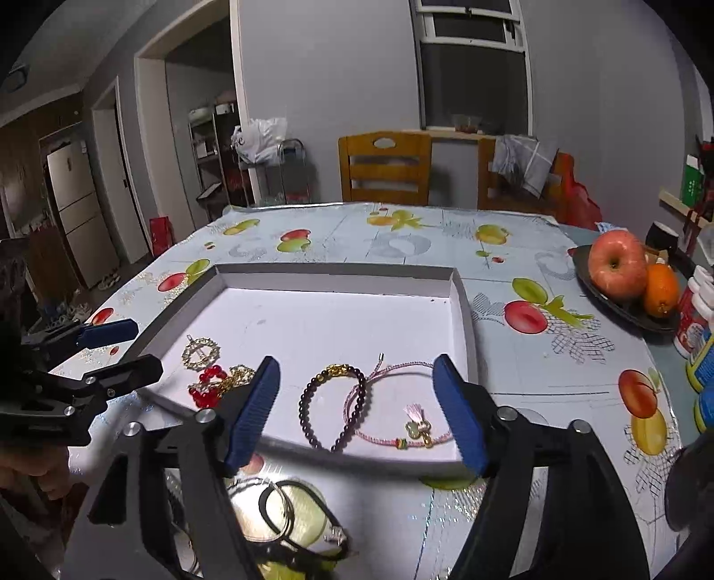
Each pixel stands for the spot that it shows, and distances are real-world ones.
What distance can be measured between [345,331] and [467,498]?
0.18 m

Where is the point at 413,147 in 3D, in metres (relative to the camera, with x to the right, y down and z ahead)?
(0.244, -0.591, 0.989)

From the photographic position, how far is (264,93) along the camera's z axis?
110.2 centimetres

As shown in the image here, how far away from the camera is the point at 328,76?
38.90 inches

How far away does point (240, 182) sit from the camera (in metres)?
2.28

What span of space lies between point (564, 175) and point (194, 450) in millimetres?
1225

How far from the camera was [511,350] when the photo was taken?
0.21 m

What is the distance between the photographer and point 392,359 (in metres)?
0.22

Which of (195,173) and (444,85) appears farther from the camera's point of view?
(195,173)

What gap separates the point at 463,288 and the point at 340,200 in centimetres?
124.3

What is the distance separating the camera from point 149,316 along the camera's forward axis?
0.30 metres

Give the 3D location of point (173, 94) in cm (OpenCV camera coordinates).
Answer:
(-159.0, -174.6, 153.6)

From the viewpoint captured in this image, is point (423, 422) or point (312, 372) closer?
point (423, 422)

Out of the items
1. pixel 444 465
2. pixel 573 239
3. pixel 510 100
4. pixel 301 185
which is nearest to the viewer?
pixel 444 465

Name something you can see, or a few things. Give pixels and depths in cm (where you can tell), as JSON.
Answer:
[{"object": "gold ring-shaped brooch", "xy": [201, 354]}, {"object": "pink cord bracelet", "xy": [396, 412]}, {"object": "shallow white tray", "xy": [339, 270], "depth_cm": 29.1}, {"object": "dark bead bracelet", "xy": [333, 405]}]

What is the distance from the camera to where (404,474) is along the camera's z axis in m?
0.13

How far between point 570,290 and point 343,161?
3.565 ft

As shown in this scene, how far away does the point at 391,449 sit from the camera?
6.06 inches
